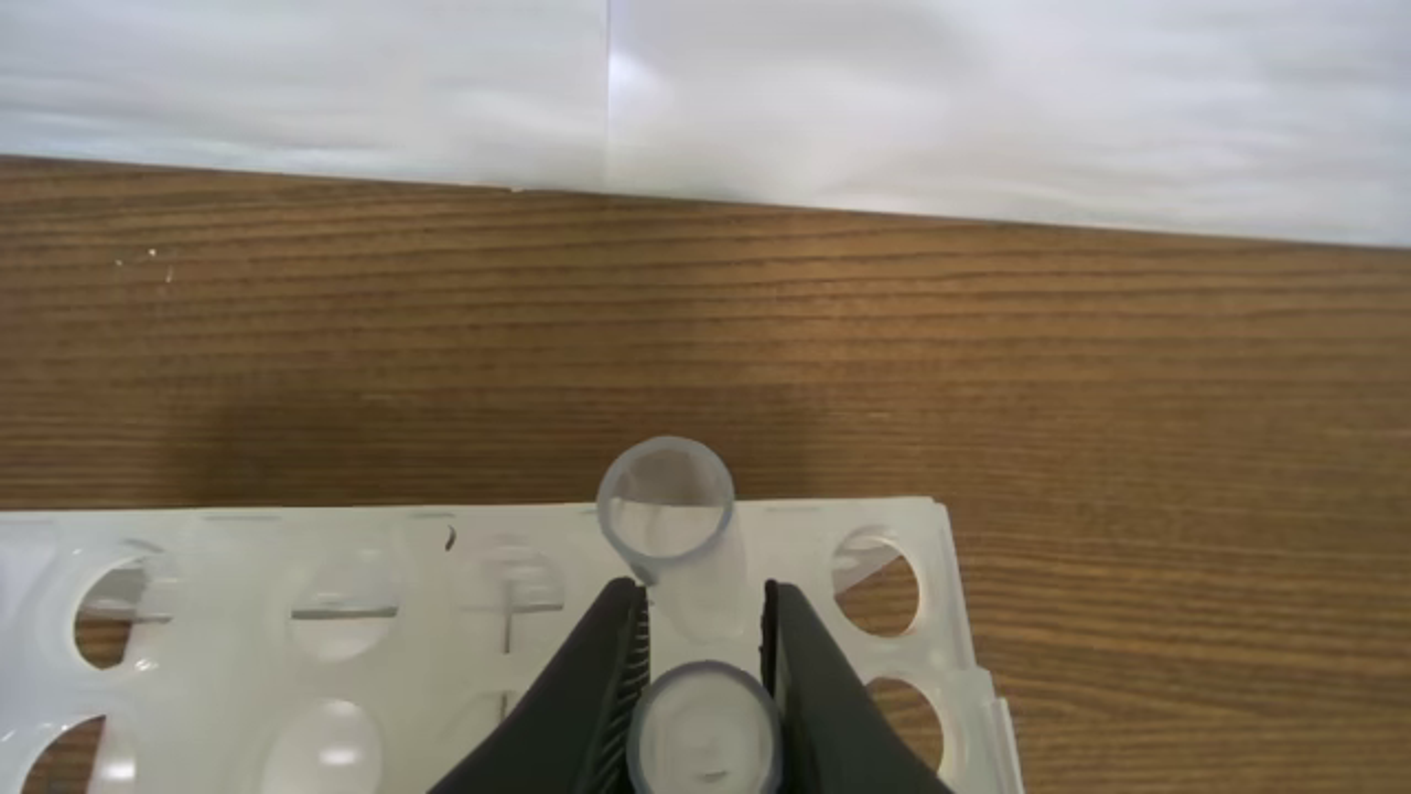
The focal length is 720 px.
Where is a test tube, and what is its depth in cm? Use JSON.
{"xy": [706, 735], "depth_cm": 7.5}
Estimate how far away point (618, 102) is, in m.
0.24
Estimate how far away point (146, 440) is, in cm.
21.2
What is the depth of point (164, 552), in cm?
12.4
